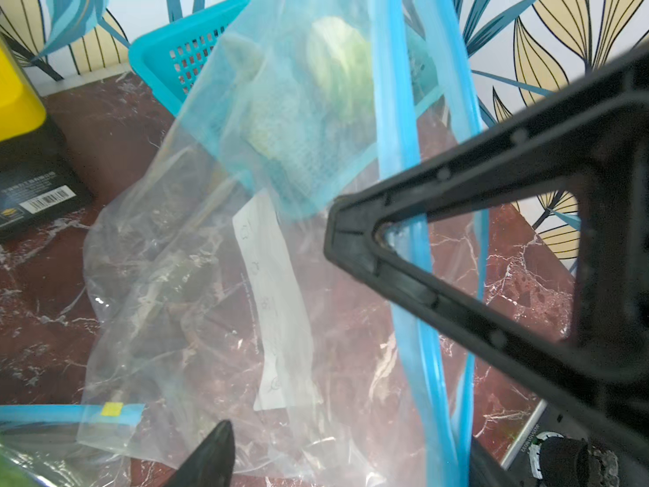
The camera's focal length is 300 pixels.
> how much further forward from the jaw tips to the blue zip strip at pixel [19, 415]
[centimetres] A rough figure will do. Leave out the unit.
10
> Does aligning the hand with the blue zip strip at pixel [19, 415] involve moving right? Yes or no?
No
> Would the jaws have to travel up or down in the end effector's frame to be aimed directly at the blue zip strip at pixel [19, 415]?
down
